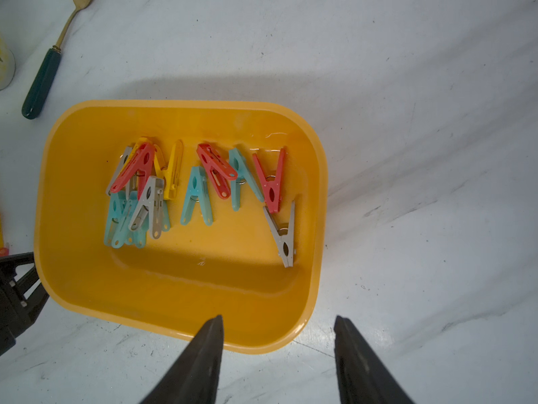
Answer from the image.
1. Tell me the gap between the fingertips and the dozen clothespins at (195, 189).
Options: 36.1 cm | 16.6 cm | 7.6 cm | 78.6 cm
16.6 cm
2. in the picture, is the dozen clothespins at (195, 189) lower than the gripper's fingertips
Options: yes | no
no
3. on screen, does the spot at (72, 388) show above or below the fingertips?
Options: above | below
below
